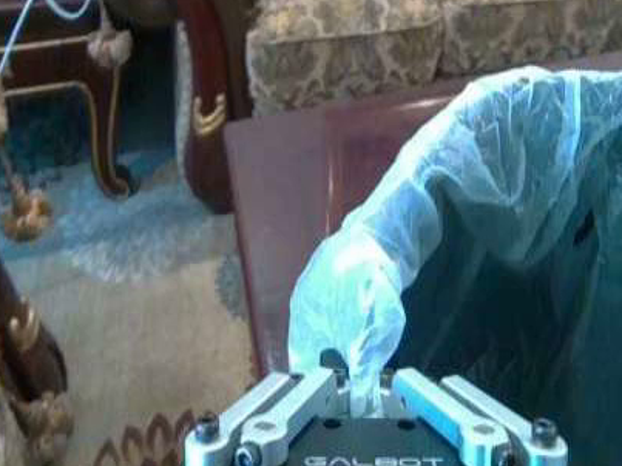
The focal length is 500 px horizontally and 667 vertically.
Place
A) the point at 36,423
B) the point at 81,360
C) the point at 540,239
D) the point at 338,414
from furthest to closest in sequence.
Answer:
the point at 81,360, the point at 36,423, the point at 540,239, the point at 338,414

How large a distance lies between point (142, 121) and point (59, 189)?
0.309 meters

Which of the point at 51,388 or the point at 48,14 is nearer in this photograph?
the point at 51,388

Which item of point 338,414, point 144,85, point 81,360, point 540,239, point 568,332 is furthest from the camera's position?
point 144,85

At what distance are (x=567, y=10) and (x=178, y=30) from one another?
1045 mm

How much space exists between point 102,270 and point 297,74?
0.649 m

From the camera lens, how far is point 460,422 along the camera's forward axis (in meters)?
0.131

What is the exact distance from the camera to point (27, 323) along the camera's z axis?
36.97 inches

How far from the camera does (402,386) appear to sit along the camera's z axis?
15.7 centimetres

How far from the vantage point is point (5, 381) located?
0.841 meters

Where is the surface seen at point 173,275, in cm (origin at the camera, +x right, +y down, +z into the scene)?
(-36.1, 8.1, 134.6)

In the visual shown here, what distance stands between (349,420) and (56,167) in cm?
163.3

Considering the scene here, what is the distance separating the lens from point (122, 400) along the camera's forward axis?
1.151 metres

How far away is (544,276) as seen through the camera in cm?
26.7

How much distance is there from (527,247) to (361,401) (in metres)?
0.133

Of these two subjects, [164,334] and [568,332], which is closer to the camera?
[568,332]

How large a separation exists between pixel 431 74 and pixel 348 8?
0.901 feet

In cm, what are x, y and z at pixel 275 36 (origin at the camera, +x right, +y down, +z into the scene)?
(-8.6, -36.5, 121.5)

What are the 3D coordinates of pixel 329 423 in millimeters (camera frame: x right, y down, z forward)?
(6, 41, 147)

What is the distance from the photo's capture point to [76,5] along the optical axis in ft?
3.788

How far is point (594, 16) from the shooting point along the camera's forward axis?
4.447 feet

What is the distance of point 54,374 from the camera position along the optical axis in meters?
1.008

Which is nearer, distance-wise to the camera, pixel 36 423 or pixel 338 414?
pixel 338 414
